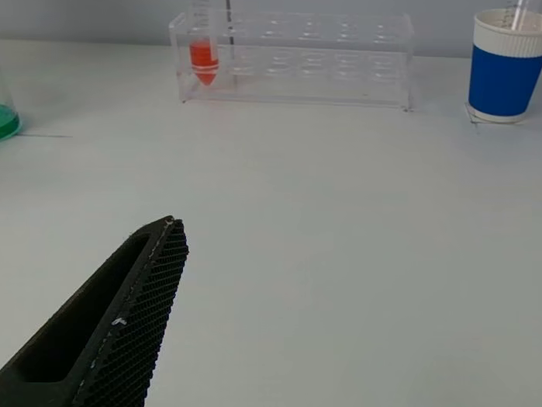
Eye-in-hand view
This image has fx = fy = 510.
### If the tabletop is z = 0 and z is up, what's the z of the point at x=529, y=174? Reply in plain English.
The point at x=529, y=174 is 0.0 cm above the tabletop.

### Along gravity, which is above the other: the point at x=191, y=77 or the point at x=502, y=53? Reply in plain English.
The one that's higher is the point at x=502, y=53.

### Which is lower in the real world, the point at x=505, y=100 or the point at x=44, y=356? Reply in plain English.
The one that's lower is the point at x=505, y=100.

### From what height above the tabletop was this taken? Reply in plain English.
The lens's height over the tabletop is 21.3 cm.

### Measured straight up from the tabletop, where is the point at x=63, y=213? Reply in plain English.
Relative to the tabletop, the height of the point at x=63, y=213 is 0.0 cm.

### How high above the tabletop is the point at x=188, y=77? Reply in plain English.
Measured up from the tabletop, the point at x=188, y=77 is at 1.9 cm.

